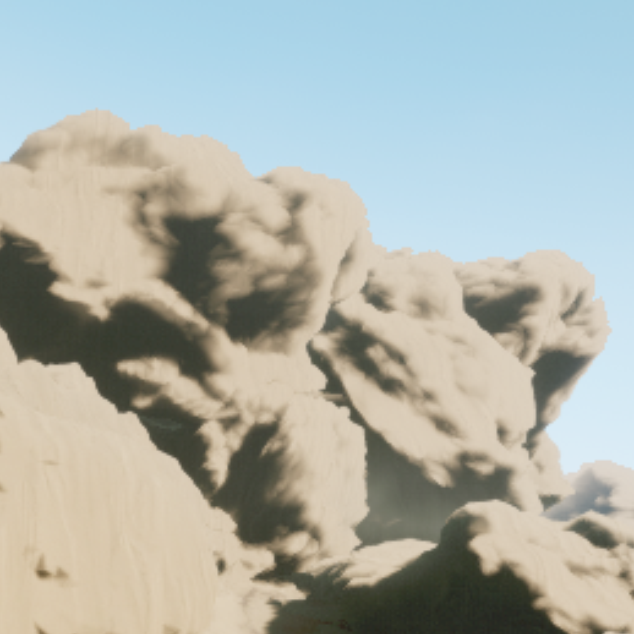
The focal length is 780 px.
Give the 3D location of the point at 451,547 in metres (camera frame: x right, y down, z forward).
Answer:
(7.88, 13.62, 46.23)

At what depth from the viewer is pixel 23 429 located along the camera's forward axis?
1932cm

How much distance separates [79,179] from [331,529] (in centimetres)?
3987

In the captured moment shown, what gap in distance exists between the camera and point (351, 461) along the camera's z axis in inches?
3053

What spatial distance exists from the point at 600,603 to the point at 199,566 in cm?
3078

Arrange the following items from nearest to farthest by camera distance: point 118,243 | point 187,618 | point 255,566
1. point 187,618
2. point 255,566
3. point 118,243

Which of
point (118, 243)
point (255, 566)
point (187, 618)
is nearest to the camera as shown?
point (187, 618)

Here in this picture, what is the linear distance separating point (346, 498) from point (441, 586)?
3055cm

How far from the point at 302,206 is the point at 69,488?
60731 mm

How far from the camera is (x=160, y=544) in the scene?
65.8 feet

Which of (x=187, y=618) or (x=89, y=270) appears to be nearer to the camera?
(x=187, y=618)

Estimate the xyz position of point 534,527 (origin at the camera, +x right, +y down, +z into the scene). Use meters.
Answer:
(12.69, 12.60, 47.31)

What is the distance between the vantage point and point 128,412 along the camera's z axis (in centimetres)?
6199

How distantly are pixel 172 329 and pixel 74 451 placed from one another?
50007mm

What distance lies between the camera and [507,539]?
45.6 metres

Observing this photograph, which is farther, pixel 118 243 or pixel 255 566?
pixel 118 243

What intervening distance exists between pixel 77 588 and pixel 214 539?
43.1 meters

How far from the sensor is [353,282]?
275 feet

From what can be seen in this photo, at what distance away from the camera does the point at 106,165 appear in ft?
260

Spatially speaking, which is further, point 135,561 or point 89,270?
point 89,270

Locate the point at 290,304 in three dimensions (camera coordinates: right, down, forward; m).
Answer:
(-2.79, -0.70, 74.34)

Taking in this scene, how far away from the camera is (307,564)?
2817 inches

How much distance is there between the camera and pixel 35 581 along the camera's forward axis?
16439 millimetres
